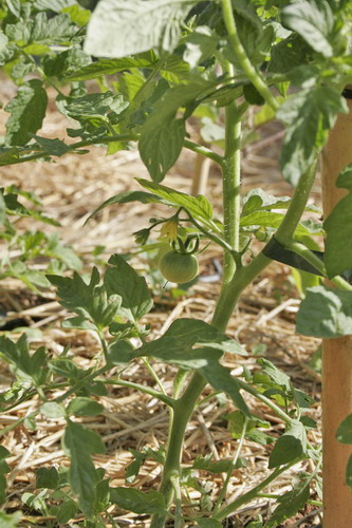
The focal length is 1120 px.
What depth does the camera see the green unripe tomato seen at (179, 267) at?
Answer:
~87.4 cm.
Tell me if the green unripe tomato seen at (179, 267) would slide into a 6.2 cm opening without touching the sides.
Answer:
Yes.
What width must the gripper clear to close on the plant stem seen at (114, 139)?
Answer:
~0.5 cm.
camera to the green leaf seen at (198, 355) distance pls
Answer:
~75.5 cm.
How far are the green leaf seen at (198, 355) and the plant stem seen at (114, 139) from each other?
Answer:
~18.1 cm.
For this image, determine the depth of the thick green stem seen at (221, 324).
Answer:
~85.1 cm.
